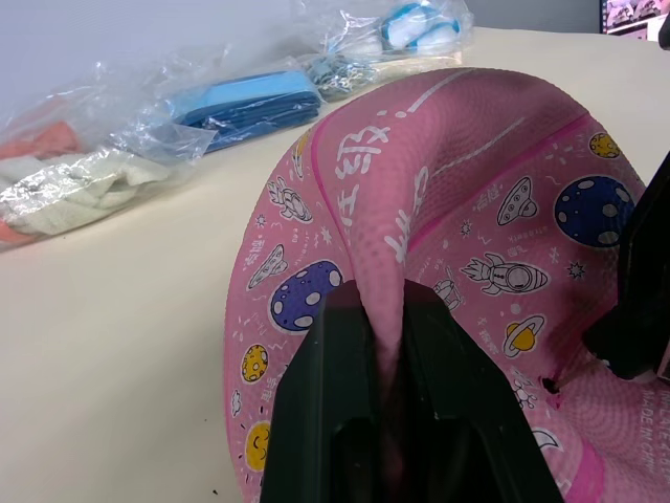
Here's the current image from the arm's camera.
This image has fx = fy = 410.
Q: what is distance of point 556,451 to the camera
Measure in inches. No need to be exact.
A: Estimated at 4 inches.
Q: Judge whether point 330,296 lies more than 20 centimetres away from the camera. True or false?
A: false
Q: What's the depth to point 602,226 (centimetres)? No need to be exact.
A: Approximately 14 centimetres.
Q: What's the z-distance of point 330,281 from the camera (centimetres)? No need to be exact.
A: Estimated at 11 centimetres.
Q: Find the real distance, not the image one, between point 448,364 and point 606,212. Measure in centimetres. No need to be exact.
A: It comes to 11 centimetres.
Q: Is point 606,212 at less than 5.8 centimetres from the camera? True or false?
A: false
